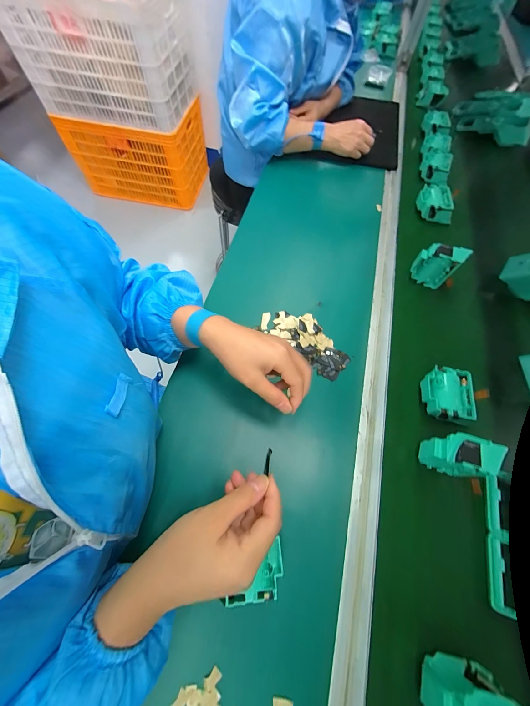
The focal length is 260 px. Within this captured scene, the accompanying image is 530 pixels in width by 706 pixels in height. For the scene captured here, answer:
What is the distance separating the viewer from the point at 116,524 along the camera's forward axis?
23.1 cm

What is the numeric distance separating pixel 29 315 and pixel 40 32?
1646 millimetres

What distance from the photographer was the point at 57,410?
0.200 meters

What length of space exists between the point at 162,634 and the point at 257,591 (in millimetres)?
94

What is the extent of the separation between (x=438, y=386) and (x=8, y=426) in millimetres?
480

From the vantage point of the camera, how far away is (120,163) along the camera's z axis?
1452mm

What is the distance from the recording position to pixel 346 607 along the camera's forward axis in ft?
1.021

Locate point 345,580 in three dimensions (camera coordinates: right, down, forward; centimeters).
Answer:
(9.9, 28.1, 32.5)

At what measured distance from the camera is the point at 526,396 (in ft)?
1.451

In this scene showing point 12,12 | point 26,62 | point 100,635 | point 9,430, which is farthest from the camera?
point 26,62

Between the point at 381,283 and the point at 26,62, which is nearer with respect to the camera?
the point at 381,283

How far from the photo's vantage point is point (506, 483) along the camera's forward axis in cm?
37.4

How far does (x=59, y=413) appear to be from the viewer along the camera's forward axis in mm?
200

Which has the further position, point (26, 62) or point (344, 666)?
point (26, 62)

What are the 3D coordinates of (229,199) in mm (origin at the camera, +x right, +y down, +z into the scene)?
(-124, -541, 923)

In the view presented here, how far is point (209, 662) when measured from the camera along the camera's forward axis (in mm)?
283

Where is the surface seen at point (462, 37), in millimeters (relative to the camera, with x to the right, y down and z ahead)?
(857, -1368, 1142)

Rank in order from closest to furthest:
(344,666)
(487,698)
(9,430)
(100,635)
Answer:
(9,430) < (100,635) < (487,698) < (344,666)

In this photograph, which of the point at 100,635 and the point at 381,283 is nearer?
the point at 100,635

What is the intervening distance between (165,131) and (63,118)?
50.5cm

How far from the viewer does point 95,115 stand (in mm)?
1250

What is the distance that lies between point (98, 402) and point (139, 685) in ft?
0.724

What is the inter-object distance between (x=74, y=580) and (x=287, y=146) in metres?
0.848
